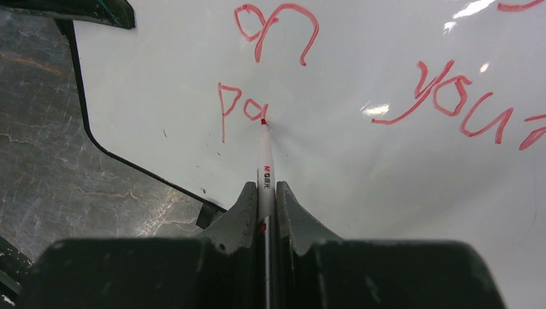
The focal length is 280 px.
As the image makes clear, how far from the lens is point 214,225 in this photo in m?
0.088

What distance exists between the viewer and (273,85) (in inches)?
6.72

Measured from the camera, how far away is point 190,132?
0.216 metres

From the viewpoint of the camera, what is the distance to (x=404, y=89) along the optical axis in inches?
5.80

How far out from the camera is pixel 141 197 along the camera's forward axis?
286 mm

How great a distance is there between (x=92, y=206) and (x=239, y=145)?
0.188 metres

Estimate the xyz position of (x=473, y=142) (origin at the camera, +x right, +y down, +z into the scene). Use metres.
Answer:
(0.111, -0.007, 0.151)

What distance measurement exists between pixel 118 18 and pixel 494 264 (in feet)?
0.998

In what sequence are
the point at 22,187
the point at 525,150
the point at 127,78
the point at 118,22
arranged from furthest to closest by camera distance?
1. the point at 22,187
2. the point at 127,78
3. the point at 118,22
4. the point at 525,150

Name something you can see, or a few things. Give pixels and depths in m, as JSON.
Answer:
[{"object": "white red-tipped marker", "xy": [264, 161], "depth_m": 0.159}]

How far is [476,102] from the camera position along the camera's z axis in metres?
0.140

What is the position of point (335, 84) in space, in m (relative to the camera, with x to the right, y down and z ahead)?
(0.036, -0.041, 0.158)

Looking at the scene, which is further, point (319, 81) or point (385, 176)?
point (385, 176)

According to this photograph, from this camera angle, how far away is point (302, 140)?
7.36 inches

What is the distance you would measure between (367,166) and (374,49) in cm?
7.4

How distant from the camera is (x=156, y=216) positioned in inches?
11.19

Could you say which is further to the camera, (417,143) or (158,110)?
(158,110)

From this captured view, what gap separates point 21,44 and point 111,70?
197 millimetres
